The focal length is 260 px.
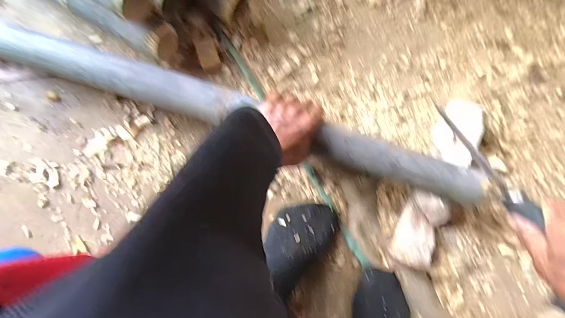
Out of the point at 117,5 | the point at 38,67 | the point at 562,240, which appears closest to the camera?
the point at 562,240

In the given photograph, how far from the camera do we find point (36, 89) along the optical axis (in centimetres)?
49.6

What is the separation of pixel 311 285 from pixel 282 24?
50.5 centimetres

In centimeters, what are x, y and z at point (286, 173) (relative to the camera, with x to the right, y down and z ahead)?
(0.8, 2.8, 50.9)

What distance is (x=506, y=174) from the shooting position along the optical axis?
49.9cm

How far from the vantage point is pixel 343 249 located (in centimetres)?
50.5

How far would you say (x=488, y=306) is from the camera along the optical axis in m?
0.50

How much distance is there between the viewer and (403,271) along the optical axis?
0.49 meters

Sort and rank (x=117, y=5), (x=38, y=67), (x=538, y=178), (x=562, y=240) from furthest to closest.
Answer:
(x=538, y=178) > (x=38, y=67) > (x=117, y=5) > (x=562, y=240)

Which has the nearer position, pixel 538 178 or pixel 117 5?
pixel 117 5

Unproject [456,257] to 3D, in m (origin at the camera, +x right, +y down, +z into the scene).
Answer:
(0.326, 0.185, 0.496)

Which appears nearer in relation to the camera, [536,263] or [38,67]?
[536,263]

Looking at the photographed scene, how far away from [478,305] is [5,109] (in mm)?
958

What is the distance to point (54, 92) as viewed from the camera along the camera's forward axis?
495 millimetres

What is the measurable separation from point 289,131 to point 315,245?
0.21m

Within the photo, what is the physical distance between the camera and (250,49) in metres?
0.51

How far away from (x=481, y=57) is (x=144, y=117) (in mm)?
660

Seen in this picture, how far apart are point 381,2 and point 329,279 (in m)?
0.55

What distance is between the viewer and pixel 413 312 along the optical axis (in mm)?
498

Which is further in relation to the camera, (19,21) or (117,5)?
(19,21)

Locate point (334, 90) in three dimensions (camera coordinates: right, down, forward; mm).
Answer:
(101, -132, 515)

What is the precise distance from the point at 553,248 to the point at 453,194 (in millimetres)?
129

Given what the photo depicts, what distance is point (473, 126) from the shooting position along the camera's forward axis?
0.47m
